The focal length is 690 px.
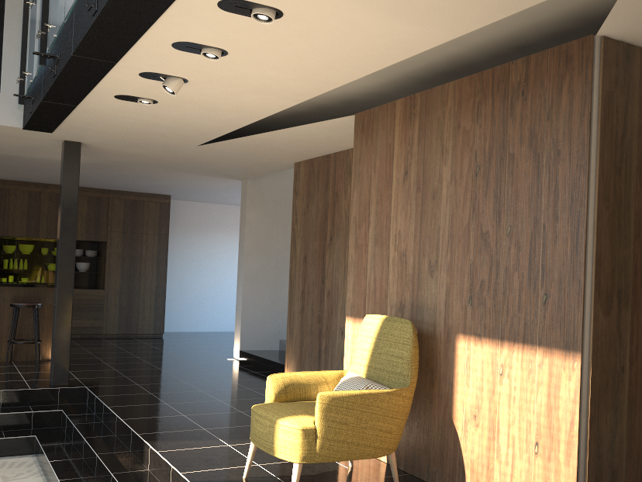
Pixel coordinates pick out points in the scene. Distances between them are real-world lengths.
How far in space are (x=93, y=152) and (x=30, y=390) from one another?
9.49 ft

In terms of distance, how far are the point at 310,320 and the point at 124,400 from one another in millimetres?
2216

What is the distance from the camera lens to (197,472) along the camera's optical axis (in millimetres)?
4587

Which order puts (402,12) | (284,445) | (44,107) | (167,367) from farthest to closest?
(167,367) → (44,107) → (284,445) → (402,12)

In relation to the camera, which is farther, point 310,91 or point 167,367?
point 167,367

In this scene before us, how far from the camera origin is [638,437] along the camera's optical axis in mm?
3749

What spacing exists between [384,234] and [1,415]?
441 cm

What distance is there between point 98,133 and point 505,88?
14.8ft

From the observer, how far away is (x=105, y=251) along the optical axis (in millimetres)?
12607

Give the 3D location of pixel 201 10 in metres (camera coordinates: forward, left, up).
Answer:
(3.55, 0.61, 1.18)

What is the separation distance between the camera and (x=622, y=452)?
3.69 meters

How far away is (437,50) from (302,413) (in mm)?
2726

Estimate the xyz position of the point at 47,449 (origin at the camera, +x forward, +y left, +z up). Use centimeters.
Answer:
(628, 251, -191)

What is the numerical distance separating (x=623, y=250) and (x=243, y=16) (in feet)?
7.78

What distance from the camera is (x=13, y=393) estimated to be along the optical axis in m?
7.16

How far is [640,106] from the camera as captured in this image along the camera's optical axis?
3785 mm

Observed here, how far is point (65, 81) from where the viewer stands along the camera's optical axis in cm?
504

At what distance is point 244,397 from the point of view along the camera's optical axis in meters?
7.33

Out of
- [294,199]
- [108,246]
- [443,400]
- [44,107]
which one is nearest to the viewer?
[443,400]

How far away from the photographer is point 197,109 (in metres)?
5.79

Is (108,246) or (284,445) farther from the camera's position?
(108,246)

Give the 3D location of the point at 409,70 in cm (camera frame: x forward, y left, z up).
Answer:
(550, -71, 136)

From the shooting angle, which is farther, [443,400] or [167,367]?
[167,367]
